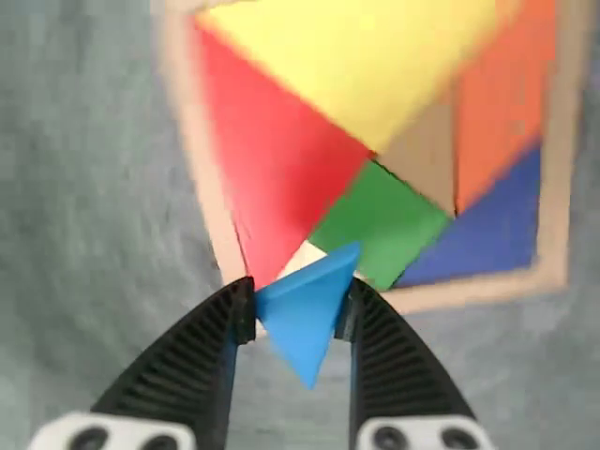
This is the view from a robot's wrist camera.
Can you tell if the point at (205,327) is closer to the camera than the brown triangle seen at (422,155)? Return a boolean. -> true
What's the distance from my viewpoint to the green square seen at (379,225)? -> 15.8 cm
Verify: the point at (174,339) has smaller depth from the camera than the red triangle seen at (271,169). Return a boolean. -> true
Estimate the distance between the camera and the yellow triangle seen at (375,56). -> 13.5 cm
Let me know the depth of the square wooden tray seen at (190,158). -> 15.4 cm
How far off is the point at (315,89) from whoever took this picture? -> 14.0 cm
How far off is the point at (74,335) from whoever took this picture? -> 19.0 cm
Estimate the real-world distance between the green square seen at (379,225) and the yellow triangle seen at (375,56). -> 5.8 cm
